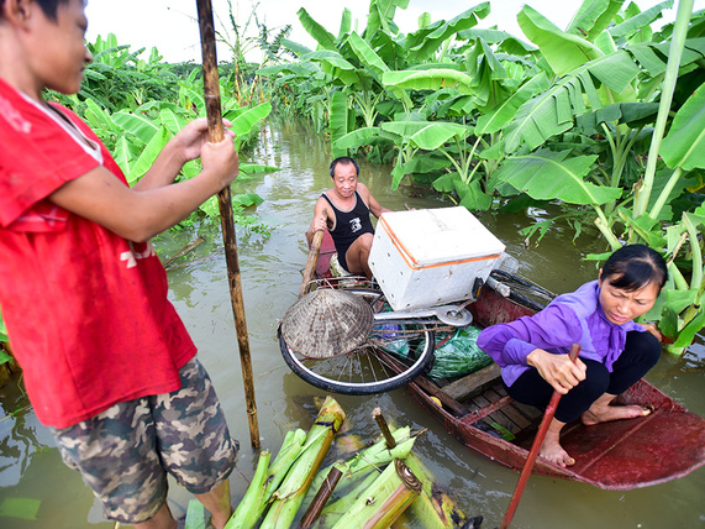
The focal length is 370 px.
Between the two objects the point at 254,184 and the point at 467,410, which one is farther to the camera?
the point at 254,184

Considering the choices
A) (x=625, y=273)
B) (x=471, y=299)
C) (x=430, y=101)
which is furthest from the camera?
(x=430, y=101)

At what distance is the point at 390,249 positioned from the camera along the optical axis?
2.68 metres

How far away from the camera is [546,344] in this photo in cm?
199

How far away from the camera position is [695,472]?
7.66 feet

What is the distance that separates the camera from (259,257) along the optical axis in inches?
207

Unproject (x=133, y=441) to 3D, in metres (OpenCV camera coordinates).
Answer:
(-0.74, 0.60, 1.29)

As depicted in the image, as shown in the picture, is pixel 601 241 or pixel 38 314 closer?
pixel 38 314

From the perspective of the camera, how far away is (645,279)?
172 centimetres

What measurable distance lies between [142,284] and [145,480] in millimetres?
720

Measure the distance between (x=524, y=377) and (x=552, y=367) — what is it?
0.63 meters

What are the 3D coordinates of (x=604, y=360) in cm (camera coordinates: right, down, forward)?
(144, 55, 211)

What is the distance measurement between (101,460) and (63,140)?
3.24 ft

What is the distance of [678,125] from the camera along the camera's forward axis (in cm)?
248

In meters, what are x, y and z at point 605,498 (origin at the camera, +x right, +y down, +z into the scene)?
(1.51, 1.39, 2.20)

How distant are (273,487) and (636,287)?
2.01 m

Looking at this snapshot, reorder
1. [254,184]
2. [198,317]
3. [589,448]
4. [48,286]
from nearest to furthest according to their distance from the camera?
[48,286] → [589,448] → [198,317] → [254,184]

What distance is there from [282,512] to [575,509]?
5.61 feet

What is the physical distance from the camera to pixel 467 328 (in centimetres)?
309

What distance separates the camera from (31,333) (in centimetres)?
105

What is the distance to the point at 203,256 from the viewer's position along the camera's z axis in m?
5.16

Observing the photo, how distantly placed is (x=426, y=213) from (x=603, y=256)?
4.40ft

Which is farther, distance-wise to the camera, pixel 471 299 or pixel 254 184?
pixel 254 184
